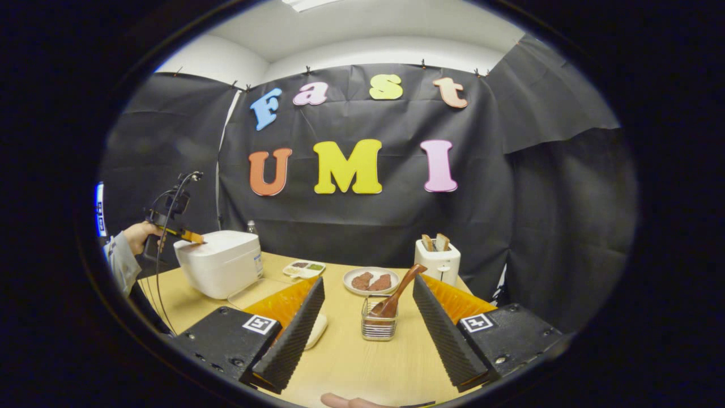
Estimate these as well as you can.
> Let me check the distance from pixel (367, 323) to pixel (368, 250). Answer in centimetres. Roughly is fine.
That's roughly 59 cm.
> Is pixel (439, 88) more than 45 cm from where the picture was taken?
Yes
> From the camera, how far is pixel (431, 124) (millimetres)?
Close to 852 mm.
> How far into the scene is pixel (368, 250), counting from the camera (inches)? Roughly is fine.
The camera is 36 in from pixel (368, 250).
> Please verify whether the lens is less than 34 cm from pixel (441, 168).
No
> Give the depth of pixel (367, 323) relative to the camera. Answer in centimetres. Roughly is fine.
Depth: 31 cm.
